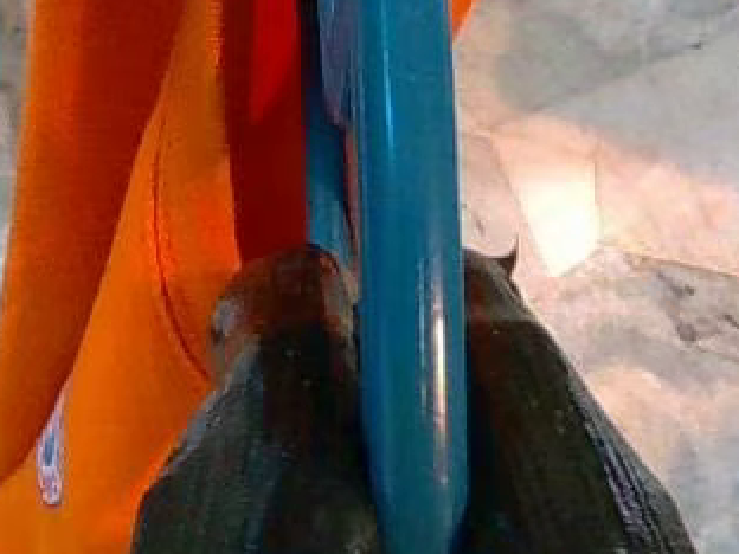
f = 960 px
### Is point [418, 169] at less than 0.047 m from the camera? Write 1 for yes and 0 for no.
0

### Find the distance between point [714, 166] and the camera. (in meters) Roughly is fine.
About 1.07 m.

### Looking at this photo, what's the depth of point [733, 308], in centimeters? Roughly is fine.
About 100 cm.

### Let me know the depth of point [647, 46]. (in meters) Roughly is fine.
About 1.11 m.

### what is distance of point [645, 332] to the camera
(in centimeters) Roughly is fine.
About 96 cm.

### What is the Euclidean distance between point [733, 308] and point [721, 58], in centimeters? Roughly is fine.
About 32 cm.

